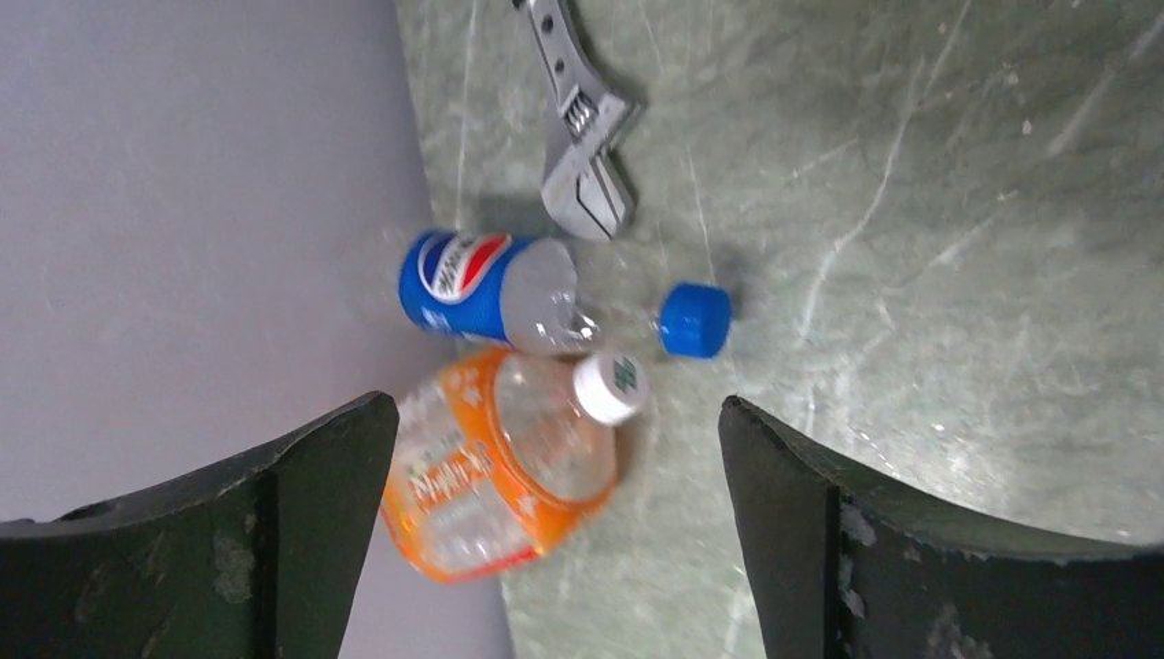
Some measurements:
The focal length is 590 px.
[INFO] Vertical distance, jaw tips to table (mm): 134
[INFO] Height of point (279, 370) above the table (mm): 103
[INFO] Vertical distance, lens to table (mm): 239
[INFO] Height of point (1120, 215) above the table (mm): 0
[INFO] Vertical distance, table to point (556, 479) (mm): 59
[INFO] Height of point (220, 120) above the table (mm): 104
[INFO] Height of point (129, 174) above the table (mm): 150
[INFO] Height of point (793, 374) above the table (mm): 0
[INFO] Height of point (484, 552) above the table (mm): 67
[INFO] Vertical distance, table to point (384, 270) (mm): 28
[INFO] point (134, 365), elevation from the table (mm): 167
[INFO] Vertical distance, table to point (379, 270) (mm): 31
